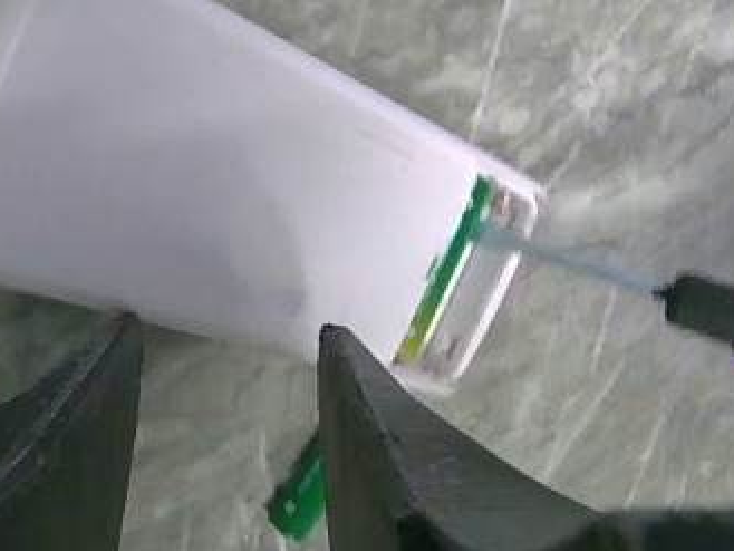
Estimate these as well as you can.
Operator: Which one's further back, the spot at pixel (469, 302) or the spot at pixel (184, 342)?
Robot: the spot at pixel (469, 302)
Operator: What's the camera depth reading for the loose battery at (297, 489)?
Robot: 203 millimeters
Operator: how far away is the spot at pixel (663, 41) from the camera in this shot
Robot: 237 millimeters
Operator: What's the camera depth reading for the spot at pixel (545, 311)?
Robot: 246 millimeters
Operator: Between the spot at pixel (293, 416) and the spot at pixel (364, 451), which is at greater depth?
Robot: the spot at pixel (293, 416)
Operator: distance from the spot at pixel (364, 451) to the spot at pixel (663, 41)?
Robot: 182 millimeters
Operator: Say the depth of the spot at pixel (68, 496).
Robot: 93 millimeters
